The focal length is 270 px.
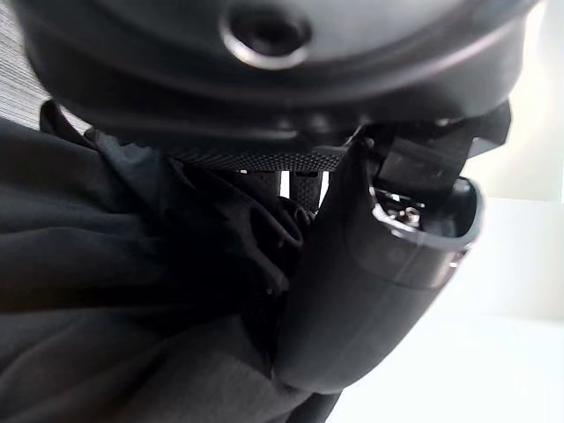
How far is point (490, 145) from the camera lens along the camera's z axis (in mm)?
65

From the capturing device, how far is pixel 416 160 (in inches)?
2.47

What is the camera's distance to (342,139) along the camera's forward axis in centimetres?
7.1

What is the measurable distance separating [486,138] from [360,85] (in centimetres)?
3.5

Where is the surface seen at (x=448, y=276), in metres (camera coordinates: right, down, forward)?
(0.038, 0.013, 0.066)

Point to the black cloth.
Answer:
(115, 300)

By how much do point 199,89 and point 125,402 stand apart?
0.09 metres

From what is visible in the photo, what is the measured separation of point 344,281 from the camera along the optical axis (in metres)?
0.07

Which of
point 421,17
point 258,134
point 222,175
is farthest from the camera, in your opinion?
point 222,175

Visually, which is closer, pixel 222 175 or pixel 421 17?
pixel 421 17

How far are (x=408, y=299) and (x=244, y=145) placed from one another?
0.06 meters

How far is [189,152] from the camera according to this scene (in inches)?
2.89

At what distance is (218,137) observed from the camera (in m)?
0.06

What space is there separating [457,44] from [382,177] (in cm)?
2.8

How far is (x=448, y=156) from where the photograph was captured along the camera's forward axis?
62 millimetres

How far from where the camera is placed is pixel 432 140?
6.1 centimetres

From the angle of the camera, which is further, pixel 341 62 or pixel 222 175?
pixel 222 175

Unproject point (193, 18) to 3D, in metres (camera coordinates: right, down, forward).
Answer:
(-0.016, -0.032, 0.042)
